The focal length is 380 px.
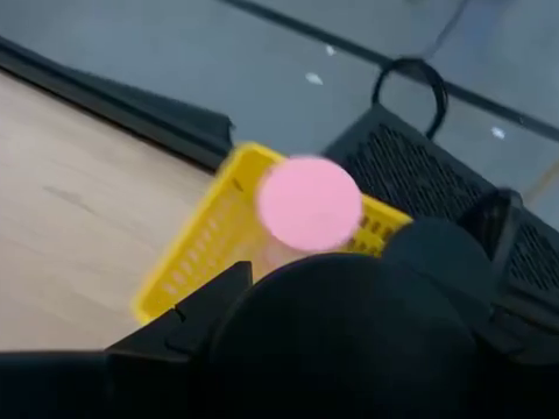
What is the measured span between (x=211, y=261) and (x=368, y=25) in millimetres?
1499

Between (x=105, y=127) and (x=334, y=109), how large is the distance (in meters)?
1.084

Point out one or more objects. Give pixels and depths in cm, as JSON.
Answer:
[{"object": "black disc", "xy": [345, 320], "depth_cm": 6.1}]

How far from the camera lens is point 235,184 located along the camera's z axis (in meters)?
0.215

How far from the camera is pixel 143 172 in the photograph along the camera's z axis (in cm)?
26.7

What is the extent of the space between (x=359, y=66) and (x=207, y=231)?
1327mm

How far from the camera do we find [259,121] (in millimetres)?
1233

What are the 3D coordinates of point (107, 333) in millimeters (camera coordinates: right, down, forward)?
(-101, 73, 221)

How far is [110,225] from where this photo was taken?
0.249m

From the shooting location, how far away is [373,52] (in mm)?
1396

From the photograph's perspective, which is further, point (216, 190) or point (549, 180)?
point (549, 180)

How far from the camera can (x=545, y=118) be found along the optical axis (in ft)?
4.218

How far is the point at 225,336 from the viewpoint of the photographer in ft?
0.198

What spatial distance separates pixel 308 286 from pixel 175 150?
0.769ft

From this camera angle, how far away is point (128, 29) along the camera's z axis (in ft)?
4.499

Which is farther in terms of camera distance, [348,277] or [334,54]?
[334,54]

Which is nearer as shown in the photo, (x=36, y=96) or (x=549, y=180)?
(x=36, y=96)

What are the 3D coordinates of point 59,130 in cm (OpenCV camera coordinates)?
(-16.1, -5.8, 27.7)
